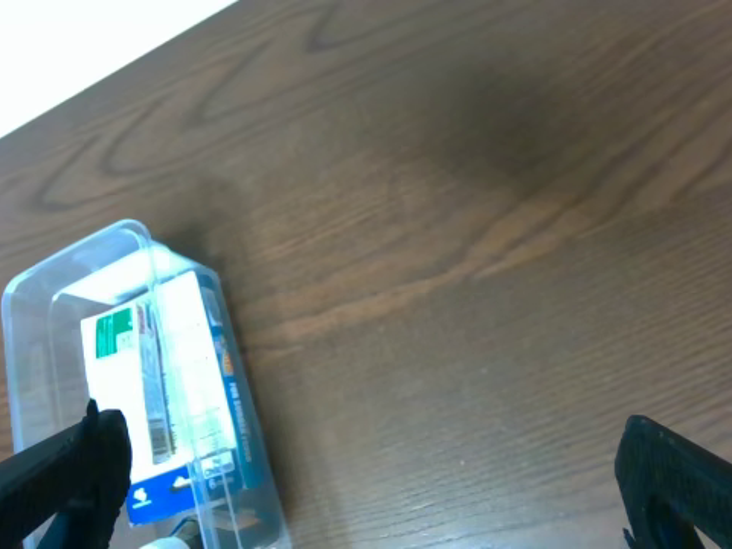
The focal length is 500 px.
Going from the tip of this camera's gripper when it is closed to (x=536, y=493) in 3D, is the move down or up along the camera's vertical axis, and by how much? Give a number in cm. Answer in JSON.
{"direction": "down", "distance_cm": 10.5}

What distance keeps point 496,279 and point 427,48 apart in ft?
0.670

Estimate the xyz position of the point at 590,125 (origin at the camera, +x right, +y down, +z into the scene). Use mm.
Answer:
(162, -107, 351)

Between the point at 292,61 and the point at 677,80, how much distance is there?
0.311 meters

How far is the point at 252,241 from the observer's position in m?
0.421

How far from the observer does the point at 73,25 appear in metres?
0.463

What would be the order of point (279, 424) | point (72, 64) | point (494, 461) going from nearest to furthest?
point (494, 461) → point (279, 424) → point (72, 64)

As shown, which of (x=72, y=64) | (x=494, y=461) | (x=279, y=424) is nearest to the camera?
(x=494, y=461)

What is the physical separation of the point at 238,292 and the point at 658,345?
311 millimetres

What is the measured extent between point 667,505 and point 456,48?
1.278 feet

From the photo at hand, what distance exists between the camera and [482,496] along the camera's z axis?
0.323m

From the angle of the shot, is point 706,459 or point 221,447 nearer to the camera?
point 706,459

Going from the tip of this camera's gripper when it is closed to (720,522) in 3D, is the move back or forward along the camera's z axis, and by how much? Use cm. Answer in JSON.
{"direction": "back", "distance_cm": 2.7}

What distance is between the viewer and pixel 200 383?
14.55 inches

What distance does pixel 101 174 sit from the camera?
493mm

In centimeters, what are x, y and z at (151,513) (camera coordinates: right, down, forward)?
(-15.4, 17.2, 35.7)

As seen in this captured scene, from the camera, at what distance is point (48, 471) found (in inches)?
2.91

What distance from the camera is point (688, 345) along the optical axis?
304 millimetres

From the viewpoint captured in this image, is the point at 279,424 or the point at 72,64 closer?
the point at 279,424

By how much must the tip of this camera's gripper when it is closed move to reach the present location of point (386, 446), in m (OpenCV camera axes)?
(0.014, 0.087, 0.255)

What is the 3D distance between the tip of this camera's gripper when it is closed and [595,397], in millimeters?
268

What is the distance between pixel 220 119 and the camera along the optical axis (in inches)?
18.14

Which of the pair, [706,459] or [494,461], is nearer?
[706,459]

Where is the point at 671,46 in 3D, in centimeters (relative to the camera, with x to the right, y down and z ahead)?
(21.8, -16.2, 34.5)

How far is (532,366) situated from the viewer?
0.330 meters

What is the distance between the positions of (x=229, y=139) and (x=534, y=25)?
0.275 meters

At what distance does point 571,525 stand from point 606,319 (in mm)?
131
